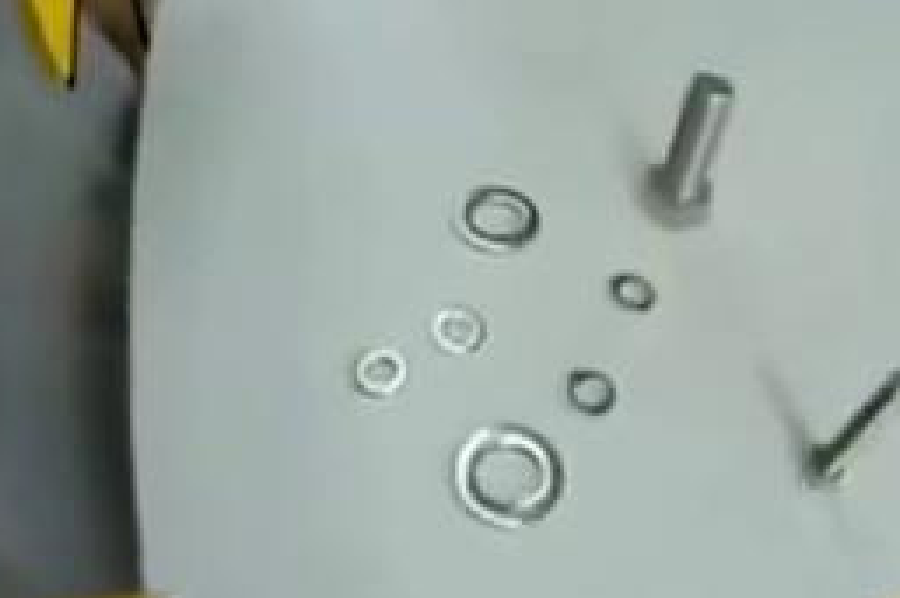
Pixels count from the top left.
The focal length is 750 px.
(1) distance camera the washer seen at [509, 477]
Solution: The depth is 0.237 meters.
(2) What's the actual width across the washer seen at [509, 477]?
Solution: 0.036 meters or so.
